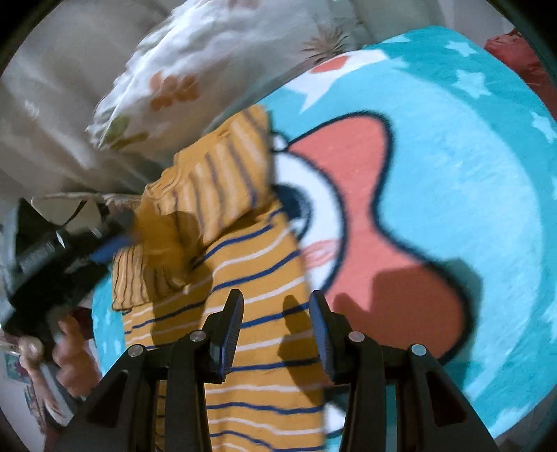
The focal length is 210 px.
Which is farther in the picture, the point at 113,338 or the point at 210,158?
the point at 113,338

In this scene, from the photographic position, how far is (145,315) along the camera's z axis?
283 mm

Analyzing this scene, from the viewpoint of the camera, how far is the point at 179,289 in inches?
9.93

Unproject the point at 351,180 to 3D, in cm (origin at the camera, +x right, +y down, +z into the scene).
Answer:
(6.8, -5.3, 18.1)

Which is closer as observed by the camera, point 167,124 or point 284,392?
point 284,392

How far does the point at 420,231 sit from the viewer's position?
138mm

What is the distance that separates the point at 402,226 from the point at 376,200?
32 millimetres

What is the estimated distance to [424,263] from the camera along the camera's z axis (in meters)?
0.131

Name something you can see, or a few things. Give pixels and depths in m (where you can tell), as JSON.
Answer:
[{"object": "blanket", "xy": [453, 173], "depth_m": 0.127}, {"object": "sweater", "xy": [265, 313]}]

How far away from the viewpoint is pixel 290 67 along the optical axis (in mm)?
247

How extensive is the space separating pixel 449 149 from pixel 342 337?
0.598 feet

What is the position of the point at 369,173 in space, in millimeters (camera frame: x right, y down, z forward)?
(84, -58, 172)

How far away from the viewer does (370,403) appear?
4.3 centimetres

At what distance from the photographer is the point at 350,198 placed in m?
0.178

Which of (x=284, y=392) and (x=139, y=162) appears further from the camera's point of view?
(x=139, y=162)

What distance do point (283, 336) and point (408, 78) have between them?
1.017 ft

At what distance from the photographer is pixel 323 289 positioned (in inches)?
6.72

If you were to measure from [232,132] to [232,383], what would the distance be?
292 millimetres
